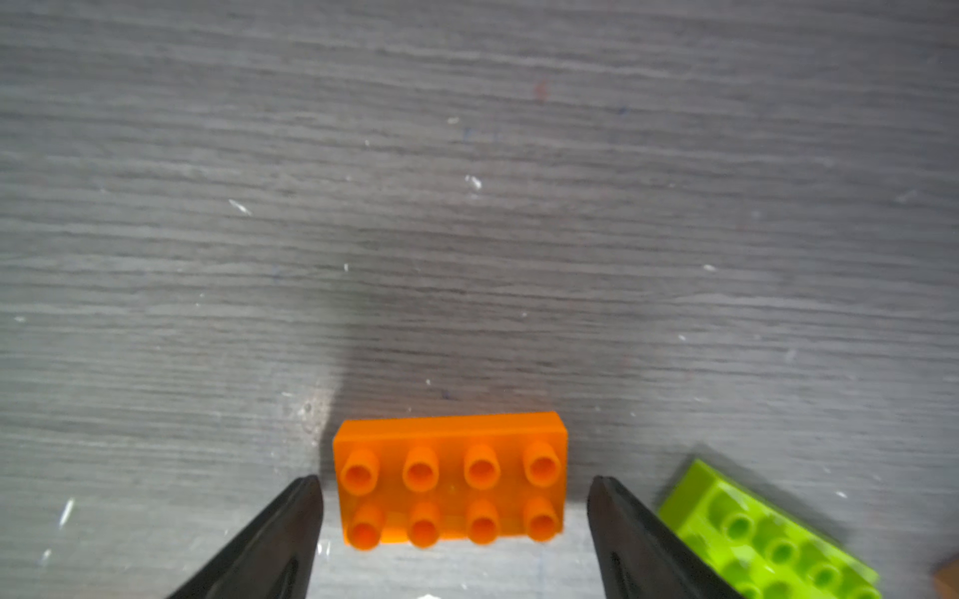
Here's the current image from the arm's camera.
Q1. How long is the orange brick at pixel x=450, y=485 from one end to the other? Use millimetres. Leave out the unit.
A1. 59

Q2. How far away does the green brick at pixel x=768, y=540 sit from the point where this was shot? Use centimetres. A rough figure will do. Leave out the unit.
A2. 9

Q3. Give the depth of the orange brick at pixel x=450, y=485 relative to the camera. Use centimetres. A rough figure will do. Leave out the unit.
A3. 9

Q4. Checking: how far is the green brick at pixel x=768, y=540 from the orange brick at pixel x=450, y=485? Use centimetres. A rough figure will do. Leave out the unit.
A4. 9

